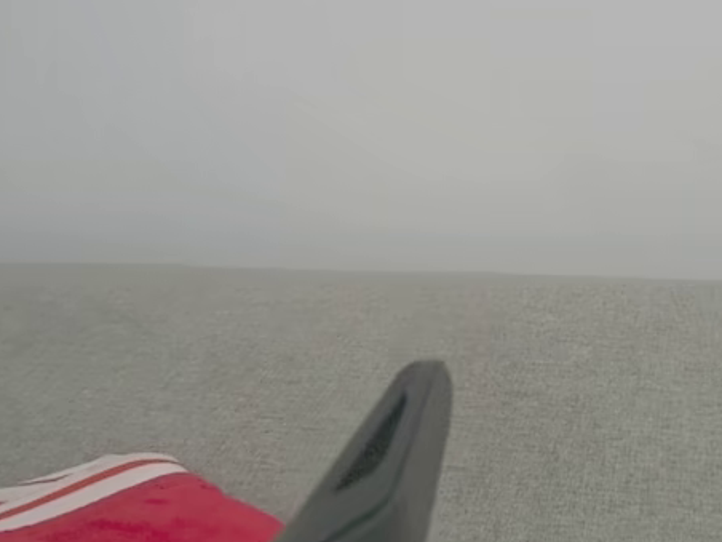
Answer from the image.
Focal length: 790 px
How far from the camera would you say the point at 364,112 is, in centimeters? It's 57.5 cm away.
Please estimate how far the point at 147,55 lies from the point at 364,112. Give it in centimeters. Best guess: 15.4 cm.
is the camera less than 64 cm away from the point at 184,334 Yes
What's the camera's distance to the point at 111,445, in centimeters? It's 36.3 cm away.
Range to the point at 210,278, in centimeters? 48.7 cm, roughly.
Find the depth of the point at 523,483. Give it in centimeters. 29.0 cm.
